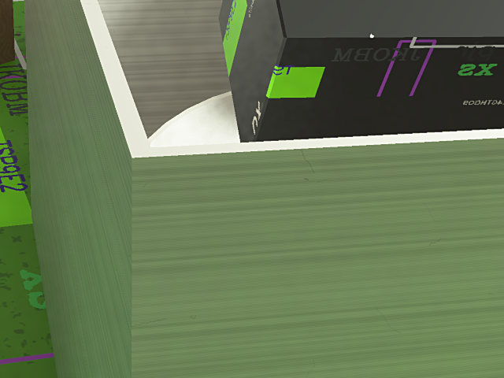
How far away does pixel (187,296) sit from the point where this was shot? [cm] Approximately 32.7 cm.
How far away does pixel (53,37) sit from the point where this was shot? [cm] Approximately 51.6 cm.
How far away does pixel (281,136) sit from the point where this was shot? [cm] Approximately 44.0 cm.
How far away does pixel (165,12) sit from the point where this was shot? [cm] Approximately 71.4 cm.
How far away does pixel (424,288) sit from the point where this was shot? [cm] Approximately 34.1 cm.
